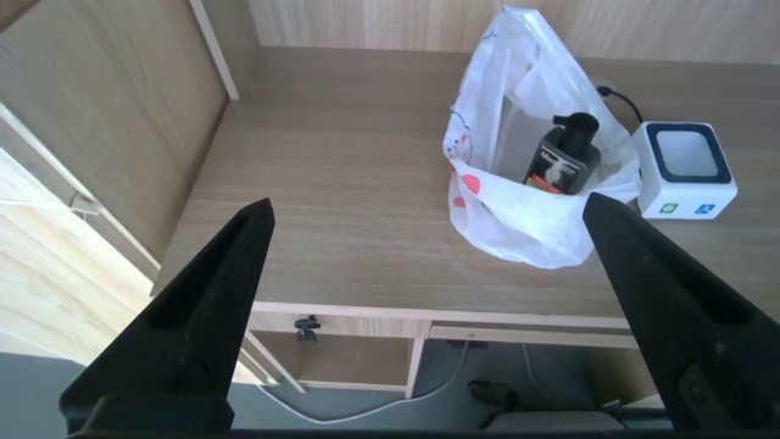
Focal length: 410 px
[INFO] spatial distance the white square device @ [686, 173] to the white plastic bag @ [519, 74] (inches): 9.7
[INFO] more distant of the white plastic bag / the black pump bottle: white plastic bag
